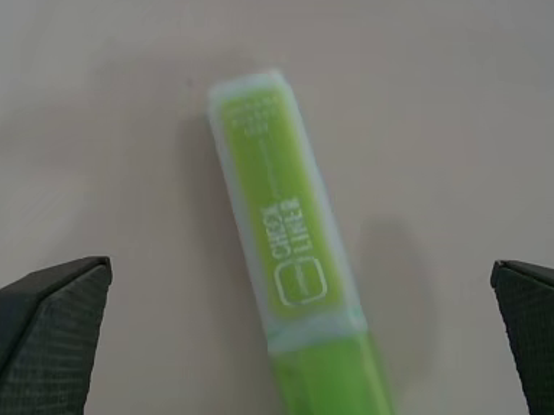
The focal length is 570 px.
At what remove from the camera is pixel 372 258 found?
13.7 cm

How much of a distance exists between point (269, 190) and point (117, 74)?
6.4cm

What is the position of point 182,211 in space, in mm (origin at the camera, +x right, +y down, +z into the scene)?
(-25, 1, 149)

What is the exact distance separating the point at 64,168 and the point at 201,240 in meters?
0.047

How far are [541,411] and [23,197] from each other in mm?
136

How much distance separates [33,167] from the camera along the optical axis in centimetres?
16.0

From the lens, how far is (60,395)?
0.075 metres

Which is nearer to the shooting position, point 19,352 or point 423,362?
point 19,352

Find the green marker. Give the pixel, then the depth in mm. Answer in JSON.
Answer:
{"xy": [304, 339], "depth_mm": 123}

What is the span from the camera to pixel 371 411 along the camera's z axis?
0.115 meters

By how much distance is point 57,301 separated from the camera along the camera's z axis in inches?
2.95

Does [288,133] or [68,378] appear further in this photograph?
[288,133]

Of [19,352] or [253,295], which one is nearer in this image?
[19,352]

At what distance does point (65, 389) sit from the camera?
78mm

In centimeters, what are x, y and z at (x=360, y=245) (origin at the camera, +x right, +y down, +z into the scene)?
(2.0, 0.9, 13.9)

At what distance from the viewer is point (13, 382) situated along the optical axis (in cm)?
6.2

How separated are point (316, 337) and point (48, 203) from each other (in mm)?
83

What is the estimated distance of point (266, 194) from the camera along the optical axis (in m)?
0.138
